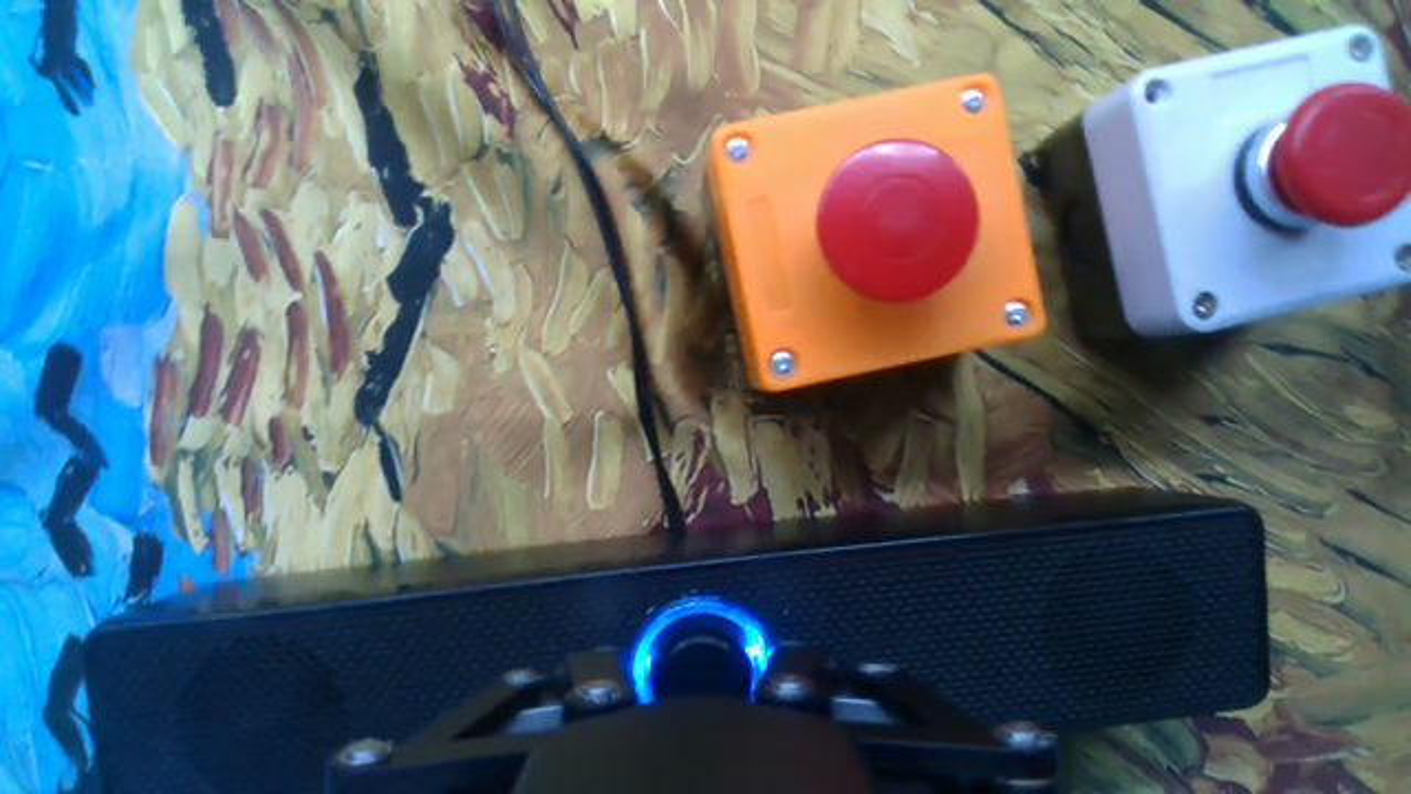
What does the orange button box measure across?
0.079m

